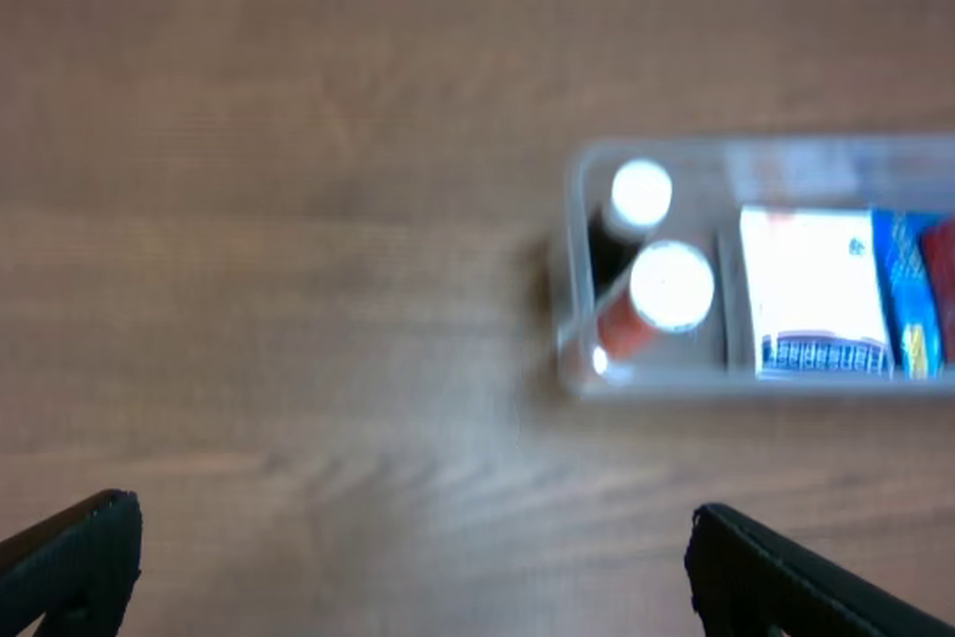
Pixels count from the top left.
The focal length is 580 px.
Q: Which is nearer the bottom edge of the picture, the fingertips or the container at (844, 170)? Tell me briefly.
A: The fingertips are nearer the bottom of the picture than the container at (844, 170).
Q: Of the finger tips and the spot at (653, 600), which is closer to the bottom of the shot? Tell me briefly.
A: The spot at (653, 600) is closer to the bottom edge than the finger tips.
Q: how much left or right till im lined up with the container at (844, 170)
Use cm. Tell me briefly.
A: 24.8 cm to the right.
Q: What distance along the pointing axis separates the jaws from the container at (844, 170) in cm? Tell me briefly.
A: About 26.1 cm.
